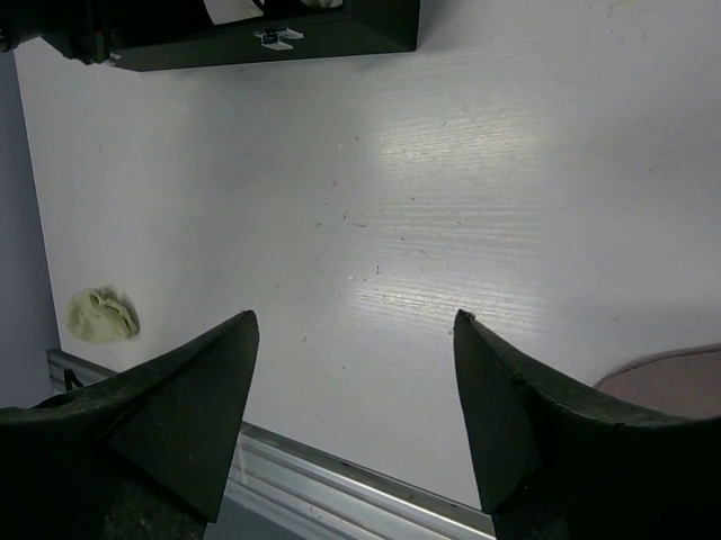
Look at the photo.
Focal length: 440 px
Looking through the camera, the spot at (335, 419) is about 16.0 in away.
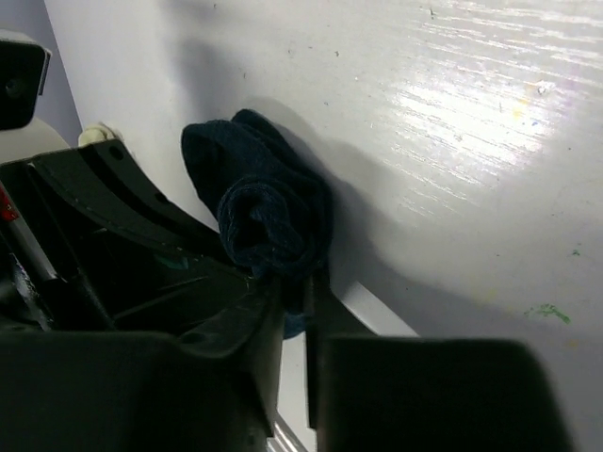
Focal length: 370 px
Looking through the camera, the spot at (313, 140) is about 5.6 in away.
